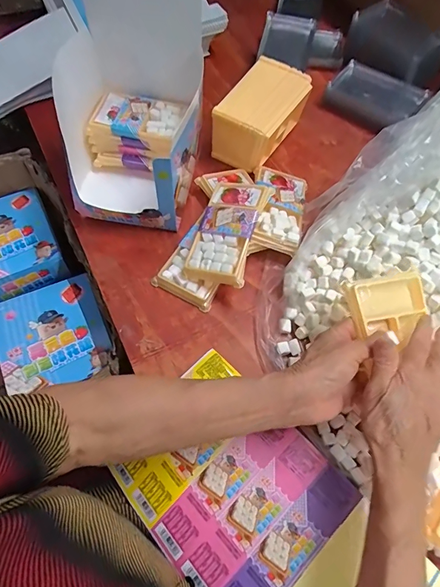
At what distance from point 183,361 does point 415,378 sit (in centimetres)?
23.5

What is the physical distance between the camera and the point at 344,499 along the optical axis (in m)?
0.35

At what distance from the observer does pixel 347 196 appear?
44.5 cm

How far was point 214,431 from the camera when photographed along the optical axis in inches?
12.27

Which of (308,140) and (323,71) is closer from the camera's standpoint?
(308,140)

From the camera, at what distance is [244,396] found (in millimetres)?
308

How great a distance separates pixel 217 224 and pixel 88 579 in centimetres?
35.1

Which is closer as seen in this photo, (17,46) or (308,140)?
(308,140)

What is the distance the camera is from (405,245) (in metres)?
0.40

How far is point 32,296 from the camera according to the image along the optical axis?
1.872 feet

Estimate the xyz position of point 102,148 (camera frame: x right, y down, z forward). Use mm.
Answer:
(-162, -200, 519)

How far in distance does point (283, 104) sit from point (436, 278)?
0.984 ft

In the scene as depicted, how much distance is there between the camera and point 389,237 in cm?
41.3

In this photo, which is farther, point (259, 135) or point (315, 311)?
point (259, 135)

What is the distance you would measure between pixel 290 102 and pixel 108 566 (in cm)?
54.2

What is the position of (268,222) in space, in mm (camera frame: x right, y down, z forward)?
(61, -88, 471)

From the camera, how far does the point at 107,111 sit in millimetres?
503

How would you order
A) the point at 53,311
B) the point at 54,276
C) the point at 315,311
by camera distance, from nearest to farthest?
1. the point at 315,311
2. the point at 53,311
3. the point at 54,276

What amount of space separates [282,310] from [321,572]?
253 mm

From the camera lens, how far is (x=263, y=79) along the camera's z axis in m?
0.52

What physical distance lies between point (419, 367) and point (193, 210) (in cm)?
35.2

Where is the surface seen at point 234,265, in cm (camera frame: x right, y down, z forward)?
(1.7, -3.1, 42.5)

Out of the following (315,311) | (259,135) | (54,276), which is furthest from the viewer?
(54,276)
